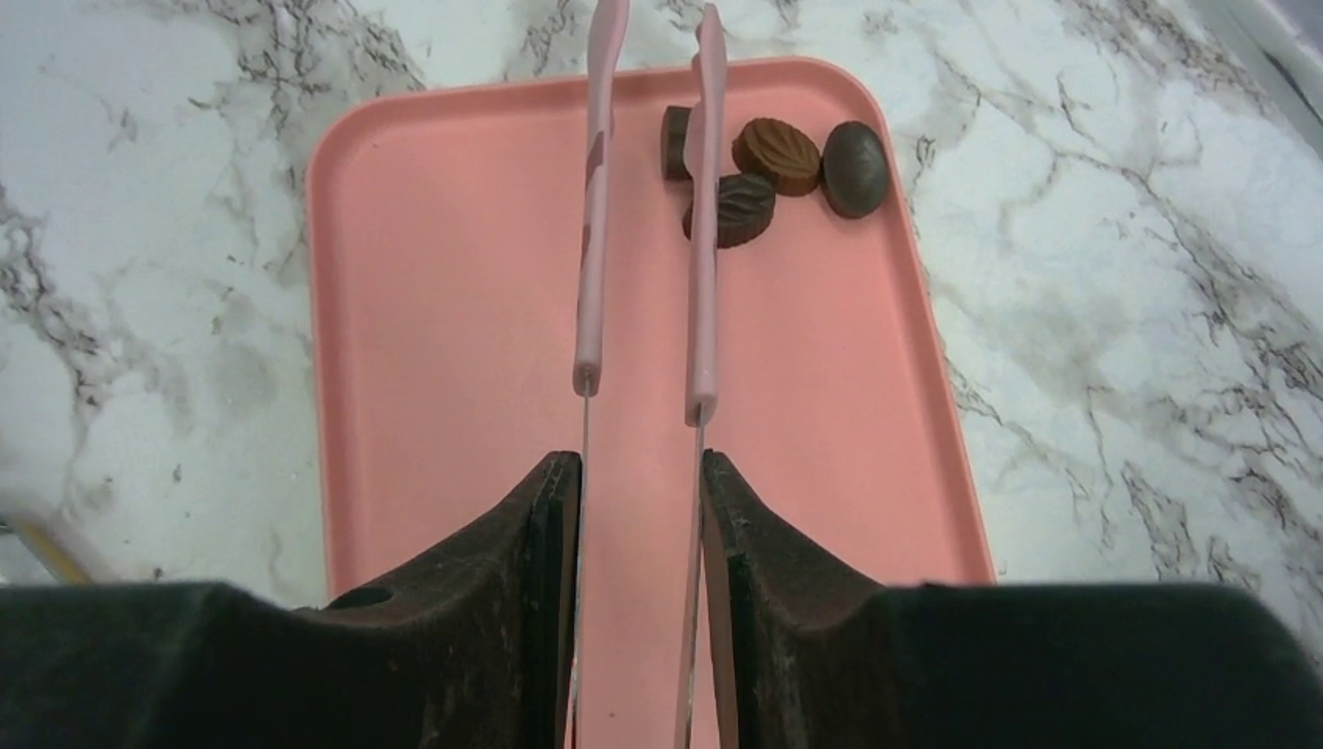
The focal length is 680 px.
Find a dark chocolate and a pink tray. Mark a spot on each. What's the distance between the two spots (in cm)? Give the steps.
Dark chocolate: at (857, 172), depth ≈ 25.1 cm
Pink tray: at (448, 167), depth ≈ 26.0 cm
Difference in the image plane ≈ 15.5 cm
Depth difference = 26.0 - 25.1 = 0.9 cm
Straight-line distance = sqrt(difference in the image plane^2 + depth difference^2) = sqrt(15.5^2 + 0.9^2) = 15.5 cm
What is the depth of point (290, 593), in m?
0.228
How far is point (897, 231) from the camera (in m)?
0.259
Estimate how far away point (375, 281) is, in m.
0.249
